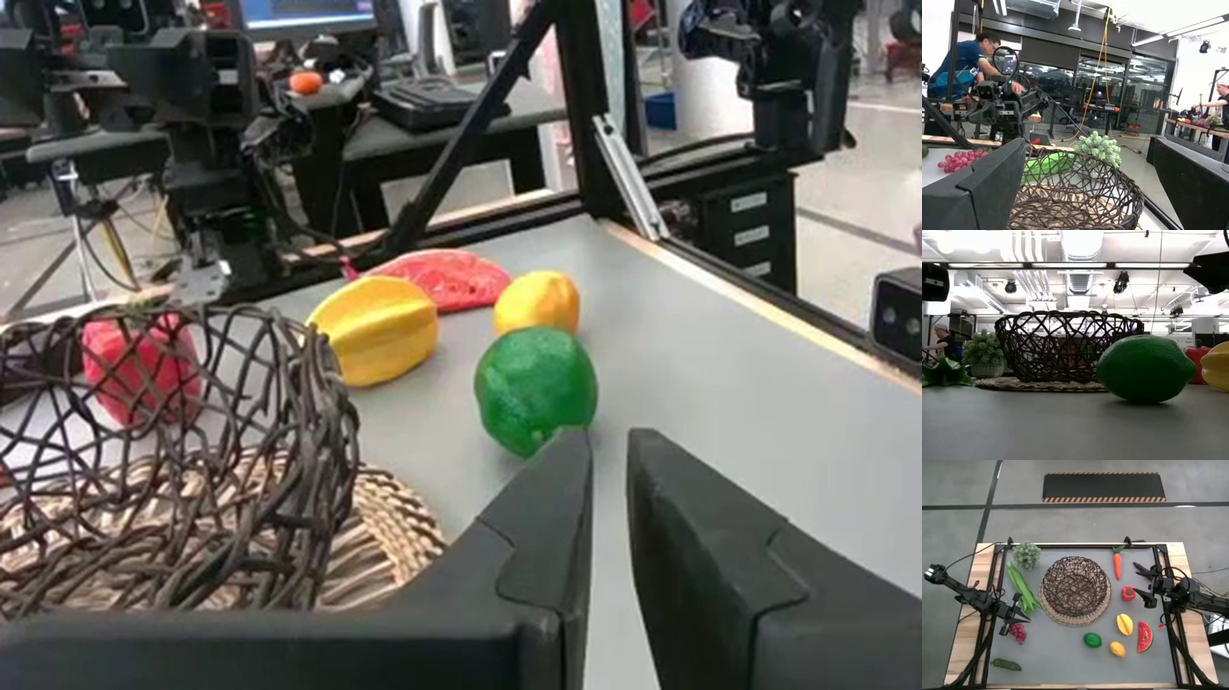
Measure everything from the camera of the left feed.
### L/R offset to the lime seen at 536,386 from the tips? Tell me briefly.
13 millimetres left.

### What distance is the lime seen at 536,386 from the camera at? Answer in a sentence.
Its depth is about 338 millimetres.

